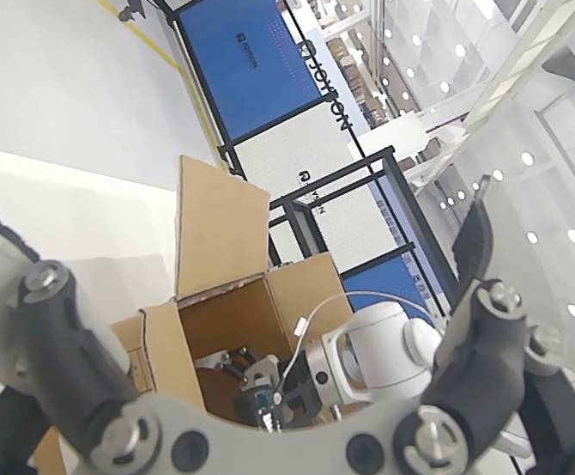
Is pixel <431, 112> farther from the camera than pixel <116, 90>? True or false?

true

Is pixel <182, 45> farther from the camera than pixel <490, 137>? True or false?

false

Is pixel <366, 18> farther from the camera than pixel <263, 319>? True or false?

true

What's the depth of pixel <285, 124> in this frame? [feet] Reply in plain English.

The camera is separated from pixel <285, 124> by 11.9ft.

